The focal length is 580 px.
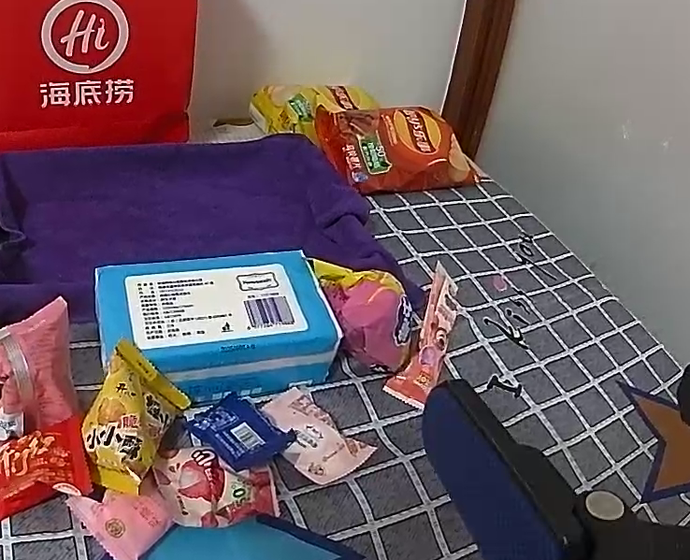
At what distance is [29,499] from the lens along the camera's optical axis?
27.9 cm

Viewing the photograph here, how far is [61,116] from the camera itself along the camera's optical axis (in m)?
0.51

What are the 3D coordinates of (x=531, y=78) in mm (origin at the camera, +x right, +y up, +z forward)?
(293, 284, 795)

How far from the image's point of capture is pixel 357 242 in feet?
1.67

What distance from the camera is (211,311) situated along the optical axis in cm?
37.1

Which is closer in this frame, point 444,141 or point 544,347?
point 544,347

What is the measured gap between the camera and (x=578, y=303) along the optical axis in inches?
22.35

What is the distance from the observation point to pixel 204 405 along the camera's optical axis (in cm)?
38.1

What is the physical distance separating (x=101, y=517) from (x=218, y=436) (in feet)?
0.28

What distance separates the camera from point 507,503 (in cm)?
8.7

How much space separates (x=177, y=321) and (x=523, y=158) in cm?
66.0

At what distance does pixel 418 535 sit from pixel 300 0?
0.63 meters

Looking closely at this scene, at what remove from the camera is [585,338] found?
52.7 cm

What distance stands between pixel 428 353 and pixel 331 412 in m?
0.09

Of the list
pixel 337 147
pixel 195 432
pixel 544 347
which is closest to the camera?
pixel 195 432

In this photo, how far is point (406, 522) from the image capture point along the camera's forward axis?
347 millimetres

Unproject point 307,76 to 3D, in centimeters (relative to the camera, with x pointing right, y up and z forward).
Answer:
(-4.5, 27.8, 75.9)

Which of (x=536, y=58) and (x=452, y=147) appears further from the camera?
(x=536, y=58)

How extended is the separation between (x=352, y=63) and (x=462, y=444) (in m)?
0.76

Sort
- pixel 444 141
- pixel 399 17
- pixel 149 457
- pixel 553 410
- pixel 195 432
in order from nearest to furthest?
pixel 149 457
pixel 195 432
pixel 553 410
pixel 444 141
pixel 399 17

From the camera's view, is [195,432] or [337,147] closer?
[195,432]

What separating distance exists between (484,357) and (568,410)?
0.09 m

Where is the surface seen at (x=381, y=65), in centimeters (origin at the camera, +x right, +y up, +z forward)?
(6.5, 31.0, 81.1)
